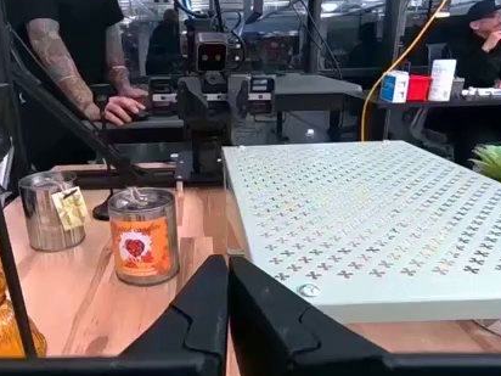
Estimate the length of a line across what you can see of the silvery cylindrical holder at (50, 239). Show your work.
Actual size ≈ 10.9 cm
Edges: (45, 171), (58, 249)
Size in the image = √((58 - 45)² + (249 - 171)²) = 79 px
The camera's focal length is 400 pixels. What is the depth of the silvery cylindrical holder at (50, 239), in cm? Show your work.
Depth = focal length · actual size / size in the image = 400 · 10.9 / 79 = 55.2 cm
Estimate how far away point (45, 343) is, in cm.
35.5
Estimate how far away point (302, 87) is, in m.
1.178
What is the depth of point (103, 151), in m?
0.757
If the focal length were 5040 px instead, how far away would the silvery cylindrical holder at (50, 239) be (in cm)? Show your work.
Depth = focal length · actual size / size in the image = 5040 · 10.9 / 79 = 695.4 cm
